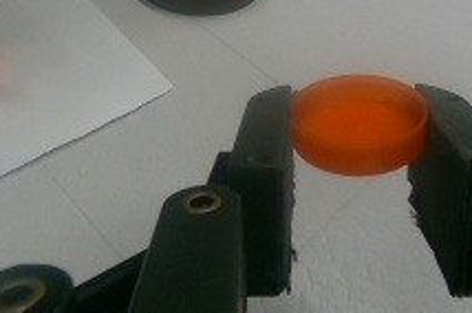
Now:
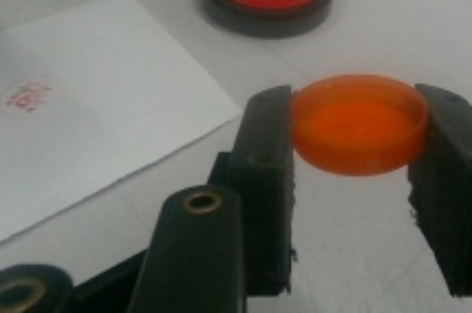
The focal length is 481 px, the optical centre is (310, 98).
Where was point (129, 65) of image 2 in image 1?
[57, 43]
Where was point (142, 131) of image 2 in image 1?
[69, 105]
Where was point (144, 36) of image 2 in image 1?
[75, 15]
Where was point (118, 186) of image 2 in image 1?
[42, 158]
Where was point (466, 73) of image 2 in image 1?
[393, 46]
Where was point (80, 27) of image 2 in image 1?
[8, 7]
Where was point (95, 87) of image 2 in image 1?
[22, 64]
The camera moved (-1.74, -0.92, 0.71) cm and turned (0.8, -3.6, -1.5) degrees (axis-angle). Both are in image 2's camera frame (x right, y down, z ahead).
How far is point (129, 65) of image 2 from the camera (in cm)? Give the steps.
Same point in image 1: (57, 43)
Lens distortion: small
Without the rotation = (57, 43) rotated by (-0.8, 3.6, 1.5) degrees = (96, 45)
Shift in x = 96 - 129 = -33 px
Pixels from centre = 96 - 310 = -214 px
Depth = (focal length * move right - pixels from centre * move ahead) / shift = (481 * (-1.74) - (-214) * 0.71) / (-33) = (-836.94 - (-151.94)) / (-33) = -685 / (-33) = 20.8 cm
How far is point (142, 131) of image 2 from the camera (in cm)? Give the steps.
Same point in image 1: (69, 105)
Lens distortion: small
Without the rotation = (69, 105) rotated by (-0.8, 3.6, 1.5) degrees = (105, 106)
Shift in x = 105 - 142 = -37 px
Pixels from centre = 105 - 310 = -205 px
Depth = (focal length * move right - pixels from centre * move ahead) / shift = (481 * (-1.74) - (-205) * 0.71) / (-37) = (-836.94 - (-145.55)) / (-37) = -691.39 / (-37) = 18.7 cm
